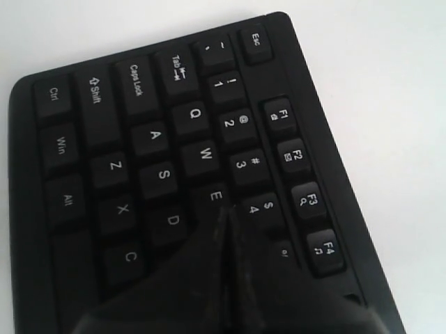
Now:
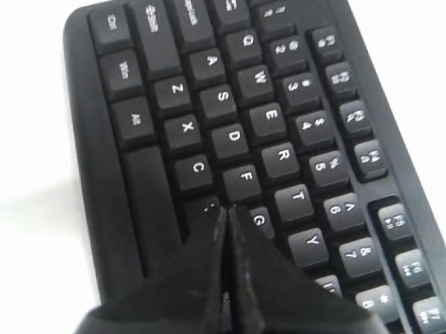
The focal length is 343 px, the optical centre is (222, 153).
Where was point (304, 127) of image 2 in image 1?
[251, 211]
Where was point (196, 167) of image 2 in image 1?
[128, 256]
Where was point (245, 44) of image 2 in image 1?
[192, 116]
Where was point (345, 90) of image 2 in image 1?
[297, 170]
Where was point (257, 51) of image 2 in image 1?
[204, 125]
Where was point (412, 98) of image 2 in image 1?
[382, 172]
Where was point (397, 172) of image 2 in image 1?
[356, 266]
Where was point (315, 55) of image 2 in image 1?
[267, 128]
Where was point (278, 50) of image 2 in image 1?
[227, 123]
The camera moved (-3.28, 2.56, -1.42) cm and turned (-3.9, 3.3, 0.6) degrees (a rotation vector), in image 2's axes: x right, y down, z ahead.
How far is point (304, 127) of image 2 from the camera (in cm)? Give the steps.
Match in image 1: (251, 211)
Lens distortion: small
Corrected for the turn = (251, 211) rotated by (3.9, -3.3, -0.6) degrees = (231, 187)
Shift in x = 231 - 304 = -73 px
Pixels from centre = 231 - 222 = 9 px
Depth = (focal length * move right - pixels from centre * move ahead) / shift = (343 * (-3.28) - 9 * (-1.42)) / (-73) = (-1125.04 - (-12.78)) / (-73) = -1112.26 / (-73) = 15.2 cm
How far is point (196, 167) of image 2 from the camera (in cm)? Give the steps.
Match in image 1: (128, 256)
Lens distortion: small
Corrected for the turn = (128, 256) rotated by (3.9, -3.3, -0.6) degrees = (109, 234)
Shift in x = 109 - 196 = -87 px
Pixels from centre = 109 - 222 = -113 px
Depth = (focal length * move right - pixels from centre * move ahead) / shift = (343 * (-3.28) - (-113) * (-1.42)) / (-87) = (-1125.04 - 160.46) / (-87) = -1285.5 / (-87) = 14.8 cm
